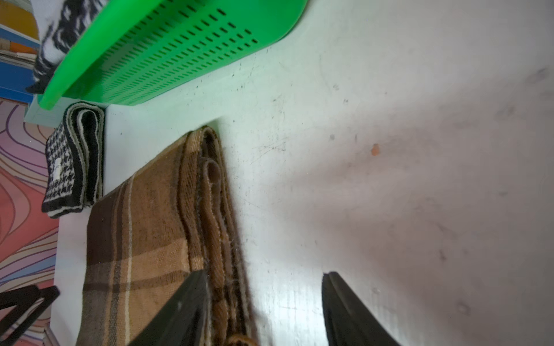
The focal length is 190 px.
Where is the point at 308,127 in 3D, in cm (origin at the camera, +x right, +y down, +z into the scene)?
(2.9, -3.1, 13.9)

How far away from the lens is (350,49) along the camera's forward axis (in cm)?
12.7

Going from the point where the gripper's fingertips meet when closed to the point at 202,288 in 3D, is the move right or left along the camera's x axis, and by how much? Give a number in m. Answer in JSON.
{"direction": "left", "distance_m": 0.032}

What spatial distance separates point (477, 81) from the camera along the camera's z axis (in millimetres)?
92

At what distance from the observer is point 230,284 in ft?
0.485

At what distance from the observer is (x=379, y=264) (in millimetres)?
107

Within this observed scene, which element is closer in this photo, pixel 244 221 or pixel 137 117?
pixel 244 221

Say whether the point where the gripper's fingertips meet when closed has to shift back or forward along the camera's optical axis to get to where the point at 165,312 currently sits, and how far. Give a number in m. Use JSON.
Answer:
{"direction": "back", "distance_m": 0.027}

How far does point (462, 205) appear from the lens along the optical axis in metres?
0.091

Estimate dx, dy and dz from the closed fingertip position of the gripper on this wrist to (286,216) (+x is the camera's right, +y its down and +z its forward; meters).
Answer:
(0.013, -0.021, 0.047)

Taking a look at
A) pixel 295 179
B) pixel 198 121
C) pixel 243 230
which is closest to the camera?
pixel 295 179

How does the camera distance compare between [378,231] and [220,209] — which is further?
[220,209]

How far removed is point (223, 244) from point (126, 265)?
0.138 metres

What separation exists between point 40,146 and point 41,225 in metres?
0.216

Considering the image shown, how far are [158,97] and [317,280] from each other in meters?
0.284

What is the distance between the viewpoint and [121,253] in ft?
0.721

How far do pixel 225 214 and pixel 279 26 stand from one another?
5.51 inches

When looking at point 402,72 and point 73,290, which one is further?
point 73,290

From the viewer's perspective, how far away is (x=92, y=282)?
0.263 m

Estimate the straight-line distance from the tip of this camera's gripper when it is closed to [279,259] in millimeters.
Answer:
48

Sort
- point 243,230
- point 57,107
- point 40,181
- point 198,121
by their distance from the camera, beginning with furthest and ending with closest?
point 40,181 → point 57,107 → point 198,121 → point 243,230

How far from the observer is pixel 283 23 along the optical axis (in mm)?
136

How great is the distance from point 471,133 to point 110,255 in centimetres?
34.4

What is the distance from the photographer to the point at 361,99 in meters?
0.120

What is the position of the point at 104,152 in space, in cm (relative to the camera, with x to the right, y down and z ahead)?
(-31.6, -3.6, 37.3)

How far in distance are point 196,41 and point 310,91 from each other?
0.089 m

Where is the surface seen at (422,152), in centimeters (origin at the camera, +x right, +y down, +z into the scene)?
(8.1, -1.0, 10.1)
